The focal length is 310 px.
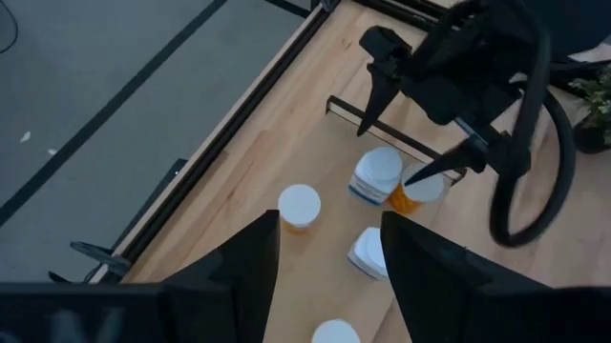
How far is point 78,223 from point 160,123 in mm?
581

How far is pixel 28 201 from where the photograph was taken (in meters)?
1.38

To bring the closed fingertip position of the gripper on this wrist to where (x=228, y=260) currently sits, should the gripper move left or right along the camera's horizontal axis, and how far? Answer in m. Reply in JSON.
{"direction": "left", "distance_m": 0.028}

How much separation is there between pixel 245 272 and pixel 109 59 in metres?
2.06

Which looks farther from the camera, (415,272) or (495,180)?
(495,180)

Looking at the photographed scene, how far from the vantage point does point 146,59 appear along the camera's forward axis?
1696 millimetres

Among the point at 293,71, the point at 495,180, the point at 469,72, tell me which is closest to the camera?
the point at 469,72

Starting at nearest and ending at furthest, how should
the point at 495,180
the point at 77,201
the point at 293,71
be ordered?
the point at 495,180, the point at 293,71, the point at 77,201

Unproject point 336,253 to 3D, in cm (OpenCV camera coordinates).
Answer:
(3.5, 9.6, 37.2)

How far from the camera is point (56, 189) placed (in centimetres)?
140.6

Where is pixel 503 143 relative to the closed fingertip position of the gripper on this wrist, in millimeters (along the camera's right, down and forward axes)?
(145, -44, 133)

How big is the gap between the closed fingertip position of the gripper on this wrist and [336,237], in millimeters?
277

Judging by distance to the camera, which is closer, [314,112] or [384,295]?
[384,295]

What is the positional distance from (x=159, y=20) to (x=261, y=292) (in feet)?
7.05

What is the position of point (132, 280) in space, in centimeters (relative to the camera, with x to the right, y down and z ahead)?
(-27.9, 17.0, 48.9)

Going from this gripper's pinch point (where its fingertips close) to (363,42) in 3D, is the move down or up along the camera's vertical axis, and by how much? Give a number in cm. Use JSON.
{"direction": "up", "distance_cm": 13.9}

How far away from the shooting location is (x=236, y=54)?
1724 millimetres

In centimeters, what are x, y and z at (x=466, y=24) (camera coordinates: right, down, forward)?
(11.5, -10.8, 22.1)

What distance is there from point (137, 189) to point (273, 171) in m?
1.11

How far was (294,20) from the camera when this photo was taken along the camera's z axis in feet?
6.03

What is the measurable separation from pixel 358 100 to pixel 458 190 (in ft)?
0.85

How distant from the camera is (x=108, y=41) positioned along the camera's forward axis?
5.711 ft

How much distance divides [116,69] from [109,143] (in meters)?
0.46

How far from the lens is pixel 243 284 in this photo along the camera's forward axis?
6.3 centimetres

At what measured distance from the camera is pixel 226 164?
0.57m

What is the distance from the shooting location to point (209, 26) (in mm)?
1800

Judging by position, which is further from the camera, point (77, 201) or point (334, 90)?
point (77, 201)
